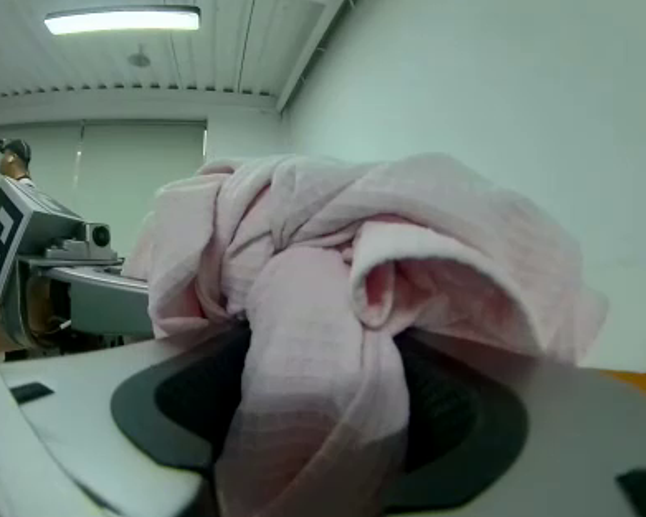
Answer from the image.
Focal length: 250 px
Operator: Less than 0.8m between the lens and the surface at (275, 23)? Format: JSON
Robot: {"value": false}
Operator: Is the surface at (177, 14) further back in the scene than the surface at (108, 174)? Format: JSON
Robot: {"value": false}
Operator: Is the surface at (323, 80) further away from the camera than the surface at (167, 142)? Format: JSON
Robot: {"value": false}
Operator: Depth ordering question: the surface at (131, 136) in front of the surface at (334, 7) relative to the camera? Format: JSON
Robot: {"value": false}
Operator: For the log: distance between the surface at (177, 14) and the surface at (131, 136) (meters)? Format: JSON
Robot: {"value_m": 2.37}
